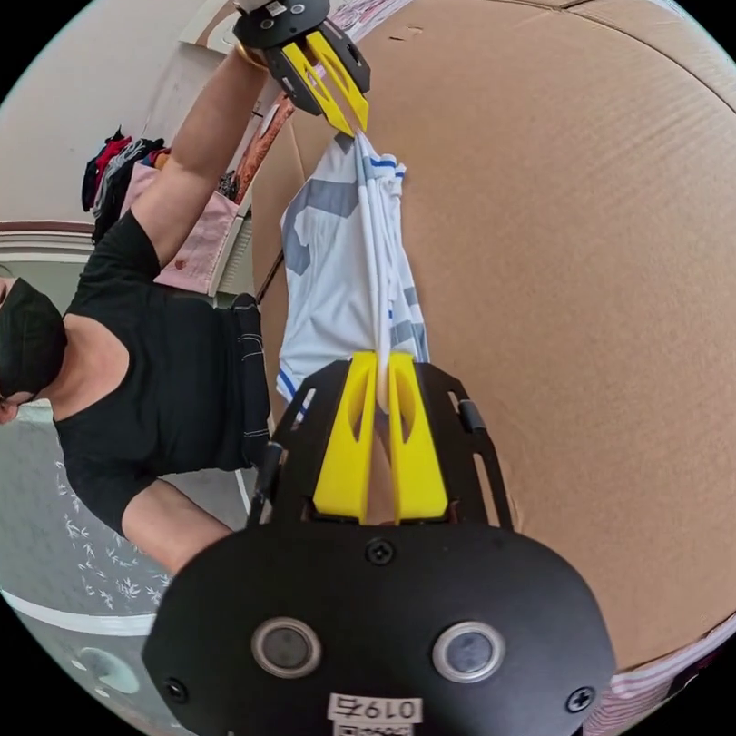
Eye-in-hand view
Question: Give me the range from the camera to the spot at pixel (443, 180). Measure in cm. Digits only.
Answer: 24

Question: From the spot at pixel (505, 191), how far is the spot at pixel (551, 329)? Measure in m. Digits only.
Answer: 0.14

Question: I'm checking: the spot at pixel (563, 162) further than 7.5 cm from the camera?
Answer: Yes

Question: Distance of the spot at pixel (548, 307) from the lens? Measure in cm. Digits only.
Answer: 18

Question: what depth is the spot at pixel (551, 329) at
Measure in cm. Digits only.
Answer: 18

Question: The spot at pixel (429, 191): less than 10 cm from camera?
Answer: No

